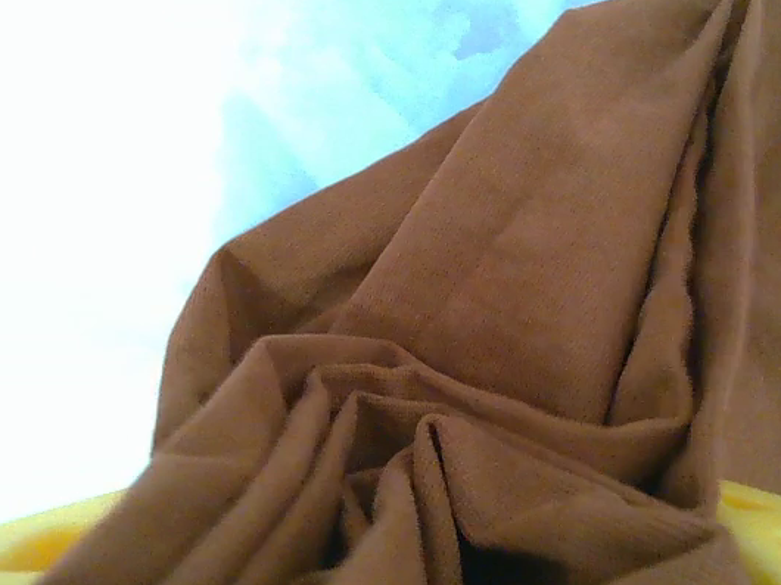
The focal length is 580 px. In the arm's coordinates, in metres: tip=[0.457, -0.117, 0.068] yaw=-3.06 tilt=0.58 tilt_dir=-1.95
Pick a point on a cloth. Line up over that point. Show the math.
Cloth: pixel (464, 391)
Where the gripper would land: (452, 497)
Gap right in the picture ~ 0.002 m
Gap up in the picture ~ 0.017 m
Picture right, in the arm's axes = (cos(yaw), sin(yaw)) = (cos(-3.06), sin(-3.06)) = (-0.997, -0.082)
Picture up, in the arm's axes = (-sin(yaw), cos(yaw)) = (0.082, -0.997)
Move = gap right * picture right + gap up * picture up = 0.002 * (-0.997, -0.082) + 0.017 * (0.082, -0.997) = (-0.001, -0.017) m
Target = tip + move = (0.457, -0.117) + (-0.001, -0.017) = (0.456, -0.134) m
Distance to move = sqrt((-0.001)**2 + (-0.017)**2) = 0.017 m
Lined up to begin with (within 0.02 m)? 0.017 < 0.02, so yes
